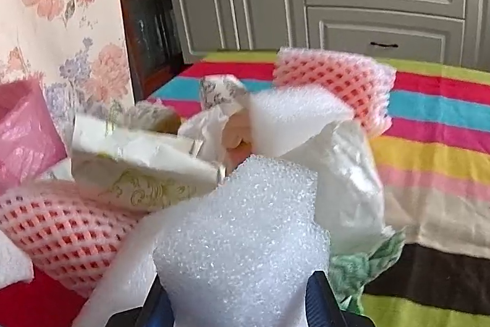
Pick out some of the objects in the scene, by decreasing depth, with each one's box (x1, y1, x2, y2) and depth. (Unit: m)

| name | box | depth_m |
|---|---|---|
| white floral paper packaging | [64, 114, 224, 212] | 0.204 |
| white plastic bag | [282, 121, 393, 255] | 0.185 |
| green mesh cloth | [327, 230, 405, 315] | 0.176 |

